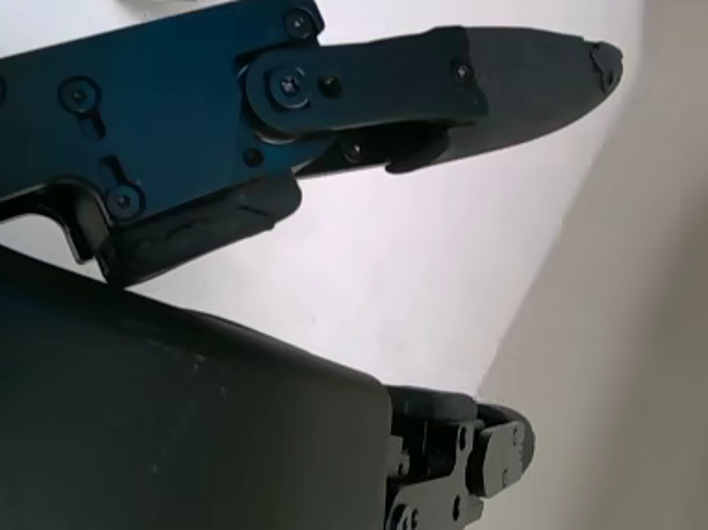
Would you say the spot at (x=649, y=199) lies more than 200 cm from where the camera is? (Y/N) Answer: N
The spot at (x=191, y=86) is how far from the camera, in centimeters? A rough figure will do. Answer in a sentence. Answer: Along the camera's viewing axis, the spot at (x=191, y=86) is 8 cm out.
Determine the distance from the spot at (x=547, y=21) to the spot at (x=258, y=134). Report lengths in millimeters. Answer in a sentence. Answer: The vector from the spot at (x=547, y=21) to the spot at (x=258, y=134) has a length of 589 mm.
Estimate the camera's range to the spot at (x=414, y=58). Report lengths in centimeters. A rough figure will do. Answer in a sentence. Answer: Looking through the camera, the spot at (x=414, y=58) is about 10 cm away.
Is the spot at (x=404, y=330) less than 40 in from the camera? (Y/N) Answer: Y
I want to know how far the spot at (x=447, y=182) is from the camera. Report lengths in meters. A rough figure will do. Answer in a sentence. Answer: In this image, the depth of the spot at (x=447, y=182) is roughly 0.51 m.
